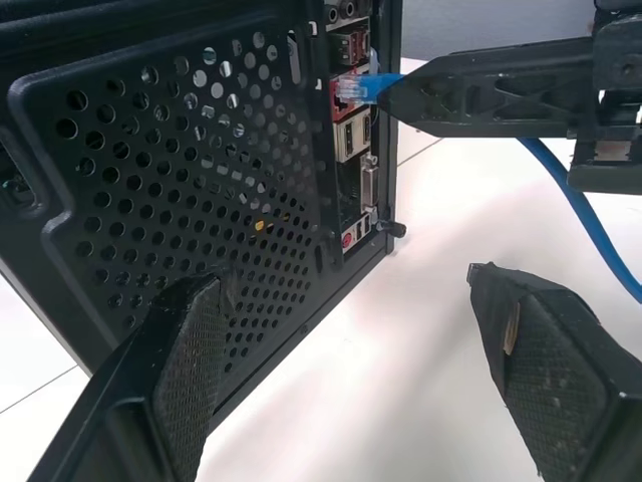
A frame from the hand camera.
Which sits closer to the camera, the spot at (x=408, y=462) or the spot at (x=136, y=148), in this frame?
the spot at (x=136, y=148)
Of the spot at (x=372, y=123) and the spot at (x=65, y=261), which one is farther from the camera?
the spot at (x=372, y=123)
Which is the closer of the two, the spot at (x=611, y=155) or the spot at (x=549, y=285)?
the spot at (x=549, y=285)
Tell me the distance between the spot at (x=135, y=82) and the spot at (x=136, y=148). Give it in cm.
1.8 cm
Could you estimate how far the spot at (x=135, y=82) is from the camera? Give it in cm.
10.8 cm
